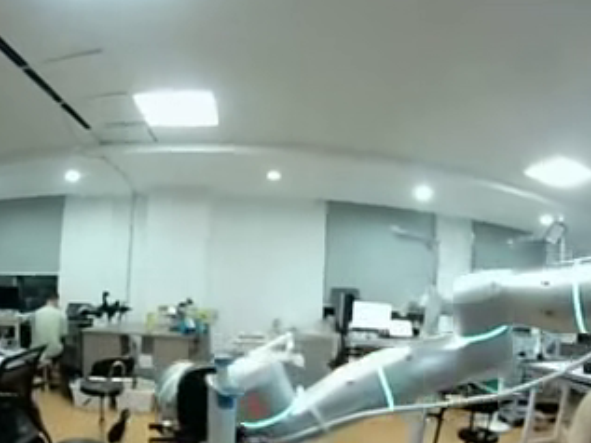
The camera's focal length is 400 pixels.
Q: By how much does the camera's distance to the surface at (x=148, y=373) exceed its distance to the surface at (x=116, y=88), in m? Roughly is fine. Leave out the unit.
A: 0.9
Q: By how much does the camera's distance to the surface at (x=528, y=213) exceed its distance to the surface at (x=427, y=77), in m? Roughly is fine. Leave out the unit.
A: 2.5
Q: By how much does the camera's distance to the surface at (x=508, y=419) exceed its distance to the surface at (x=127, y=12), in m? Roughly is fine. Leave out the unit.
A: 1.8
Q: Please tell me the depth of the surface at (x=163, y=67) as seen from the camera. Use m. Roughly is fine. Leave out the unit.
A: 2.4
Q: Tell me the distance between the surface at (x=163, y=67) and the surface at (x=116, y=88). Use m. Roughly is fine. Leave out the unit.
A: 0.4
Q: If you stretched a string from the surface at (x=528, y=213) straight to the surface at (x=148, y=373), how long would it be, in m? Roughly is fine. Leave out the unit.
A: 5.3
